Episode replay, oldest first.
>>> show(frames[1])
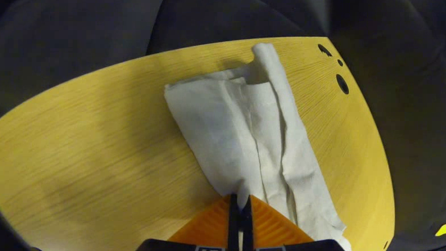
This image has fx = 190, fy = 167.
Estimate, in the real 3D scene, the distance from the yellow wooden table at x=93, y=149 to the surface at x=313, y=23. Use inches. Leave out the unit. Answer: 21.5
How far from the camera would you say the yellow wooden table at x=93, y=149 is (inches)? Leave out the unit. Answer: 4.0
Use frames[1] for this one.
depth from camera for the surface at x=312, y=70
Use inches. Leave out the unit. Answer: 10.6
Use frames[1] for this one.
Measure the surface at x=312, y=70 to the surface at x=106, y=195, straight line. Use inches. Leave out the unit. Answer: 13.0
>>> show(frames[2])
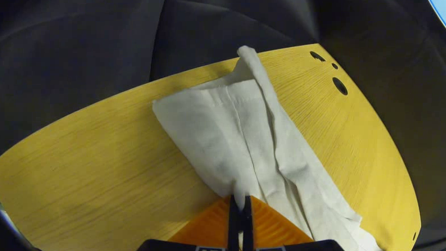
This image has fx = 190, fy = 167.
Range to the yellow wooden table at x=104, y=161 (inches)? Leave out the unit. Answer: 4.6
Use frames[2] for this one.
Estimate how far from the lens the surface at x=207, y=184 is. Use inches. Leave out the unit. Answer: 5.6
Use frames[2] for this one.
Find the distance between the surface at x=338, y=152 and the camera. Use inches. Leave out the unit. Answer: 8.7
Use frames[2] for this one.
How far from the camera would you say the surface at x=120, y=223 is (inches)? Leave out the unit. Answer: 3.8
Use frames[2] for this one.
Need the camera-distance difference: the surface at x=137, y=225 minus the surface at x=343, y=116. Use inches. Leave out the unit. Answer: -6.9
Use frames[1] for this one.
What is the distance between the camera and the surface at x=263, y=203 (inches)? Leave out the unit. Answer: 4.7
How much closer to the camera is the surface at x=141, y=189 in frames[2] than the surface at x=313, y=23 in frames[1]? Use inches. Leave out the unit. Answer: 10.1
